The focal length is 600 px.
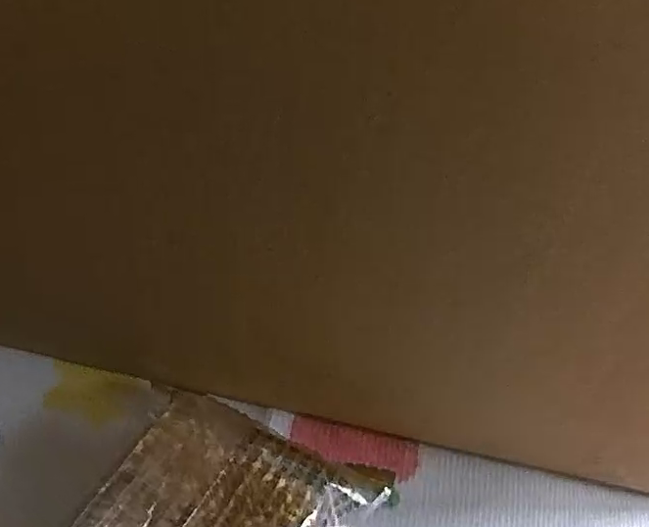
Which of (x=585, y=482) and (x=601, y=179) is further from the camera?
(x=585, y=482)

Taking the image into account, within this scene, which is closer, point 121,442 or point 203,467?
point 203,467

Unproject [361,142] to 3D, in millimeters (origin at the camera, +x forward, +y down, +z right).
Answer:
(98, -20, 7)

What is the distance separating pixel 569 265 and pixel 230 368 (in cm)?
8.3

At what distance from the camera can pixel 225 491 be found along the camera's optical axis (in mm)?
110

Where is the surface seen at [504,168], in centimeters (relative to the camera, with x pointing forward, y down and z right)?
(9.6, -1.6, 3.0)

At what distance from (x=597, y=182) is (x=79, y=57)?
0.287ft

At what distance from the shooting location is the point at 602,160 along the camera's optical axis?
3.61 inches

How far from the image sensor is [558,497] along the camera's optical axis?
0.486ft

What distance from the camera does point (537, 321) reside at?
4.62 inches

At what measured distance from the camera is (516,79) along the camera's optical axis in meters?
0.09

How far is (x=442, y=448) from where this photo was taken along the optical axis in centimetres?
15.4

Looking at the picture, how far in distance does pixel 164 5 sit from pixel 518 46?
5.2 cm

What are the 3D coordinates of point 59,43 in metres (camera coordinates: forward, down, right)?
(0.089, -0.038, -0.041)

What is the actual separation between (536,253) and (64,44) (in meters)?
0.09

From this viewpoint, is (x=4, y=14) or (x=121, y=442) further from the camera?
(x=121, y=442)

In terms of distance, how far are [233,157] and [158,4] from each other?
30 millimetres

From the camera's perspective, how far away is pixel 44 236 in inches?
4.76

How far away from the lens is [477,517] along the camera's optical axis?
0.14m

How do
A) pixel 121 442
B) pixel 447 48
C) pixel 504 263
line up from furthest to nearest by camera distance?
pixel 121 442
pixel 504 263
pixel 447 48

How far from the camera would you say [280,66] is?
3.54 inches

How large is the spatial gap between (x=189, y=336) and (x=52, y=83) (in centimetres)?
6.8

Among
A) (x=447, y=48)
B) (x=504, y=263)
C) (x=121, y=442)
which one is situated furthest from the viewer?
(x=121, y=442)
